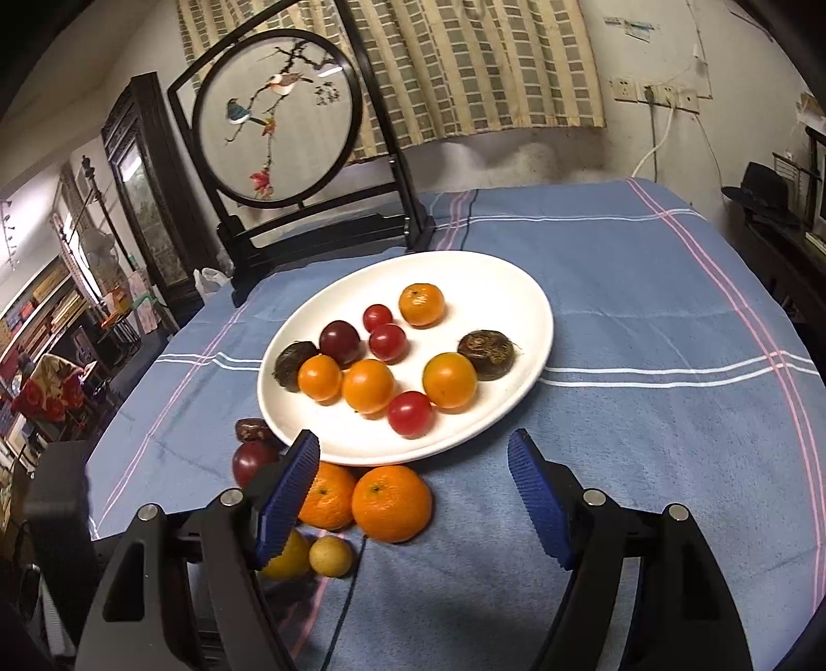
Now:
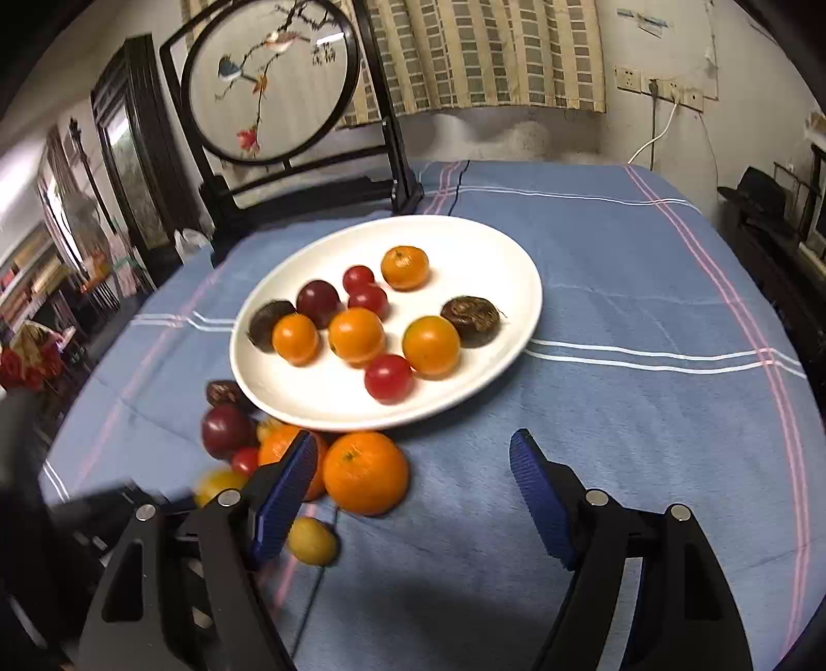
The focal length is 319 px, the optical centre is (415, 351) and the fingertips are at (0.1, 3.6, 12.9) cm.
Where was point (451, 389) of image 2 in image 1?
[471, 421]
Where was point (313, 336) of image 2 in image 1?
[336, 375]
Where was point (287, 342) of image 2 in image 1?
[312, 382]
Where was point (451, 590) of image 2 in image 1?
[473, 609]
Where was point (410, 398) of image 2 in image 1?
[432, 432]
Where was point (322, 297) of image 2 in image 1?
[343, 337]
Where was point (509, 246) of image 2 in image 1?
[520, 277]
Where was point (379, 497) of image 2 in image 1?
[404, 525]
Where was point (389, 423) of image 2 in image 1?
[413, 457]
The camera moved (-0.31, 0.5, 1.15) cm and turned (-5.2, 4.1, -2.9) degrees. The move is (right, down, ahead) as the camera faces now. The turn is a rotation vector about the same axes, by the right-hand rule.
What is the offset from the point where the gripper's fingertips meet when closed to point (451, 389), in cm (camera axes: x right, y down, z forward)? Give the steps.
In image 1: (471, 421)
Lens distortion: small
Corrected for the turn = (471, 421) rotated by (5.2, -4.1, 2.9) degrees = (444, 393)
Parallax in x = 444 − 451 = -7 px, too small to triangulate
Depth by eye ≈ 19.4 cm
Right of the camera = (x − centre x) × depth / focal length = (451 − 415) × 19.4 / 319 = 2.2 cm
Down from the camera = (y − centre y) × depth / focal length = (389 − 351) × 19.4 / 319 = 2.3 cm
Offset = (right, down, depth) − fingertips = (2.2, 2.3, 19.4) − (0.1, 3.6, 12.9) = (2.1, -1.3, 6.5) cm
Would closing now pinch that exact spot? no
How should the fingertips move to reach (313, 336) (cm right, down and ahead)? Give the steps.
In image 1: (336, 375)
Lens distortion: small
Corrected for the turn = (336, 375) rotated by (5.2, -4.1, 2.9) degrees = (311, 342)
Parallax in y = 342 − 336 = 6 px, too small to triangulate
Depth by eye ≈ 23.1 cm
Right of the camera ≈ -7.7 cm
Down from the camera ≈ -1.1 cm
Offset = (right, down, depth) − fingertips = (-7.7, -1.1, 23.1) − (0.1, 3.6, 12.9) = (-7.8, -4.7, 10.2) cm
Would closing now pinch that exact spot? no
